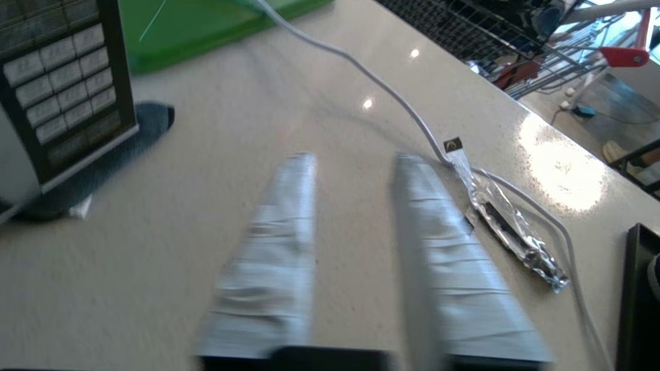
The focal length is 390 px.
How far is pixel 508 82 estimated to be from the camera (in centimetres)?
107.8

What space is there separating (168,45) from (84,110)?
0.598 ft

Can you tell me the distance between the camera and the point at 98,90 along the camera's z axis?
0.295m

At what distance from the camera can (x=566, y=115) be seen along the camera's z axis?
91.13 inches

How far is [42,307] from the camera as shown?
11.57 inches

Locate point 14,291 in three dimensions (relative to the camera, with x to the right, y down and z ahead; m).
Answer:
(-0.250, 0.084, 0.293)

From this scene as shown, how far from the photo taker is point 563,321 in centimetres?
44.9

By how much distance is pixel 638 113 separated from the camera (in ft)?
8.502

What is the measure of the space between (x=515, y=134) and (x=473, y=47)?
559 mm

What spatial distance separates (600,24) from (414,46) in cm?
68.4

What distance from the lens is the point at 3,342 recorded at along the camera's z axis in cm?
27.4

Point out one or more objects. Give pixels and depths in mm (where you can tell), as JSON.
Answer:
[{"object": "white cable", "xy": [408, 109]}, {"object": "dark cloth", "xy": [108, 155], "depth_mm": 357}, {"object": "green board", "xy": [216, 11], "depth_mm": 501}, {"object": "crumpled foil wrapper", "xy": [513, 233], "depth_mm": 481}]

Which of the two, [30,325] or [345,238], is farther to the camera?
[345,238]

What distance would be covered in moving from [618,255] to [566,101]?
218.2cm

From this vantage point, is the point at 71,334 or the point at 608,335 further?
the point at 608,335

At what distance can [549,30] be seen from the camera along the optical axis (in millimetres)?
916

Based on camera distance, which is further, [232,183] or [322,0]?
[322,0]

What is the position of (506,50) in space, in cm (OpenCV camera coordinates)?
(45.0, -34.7, 101.0)
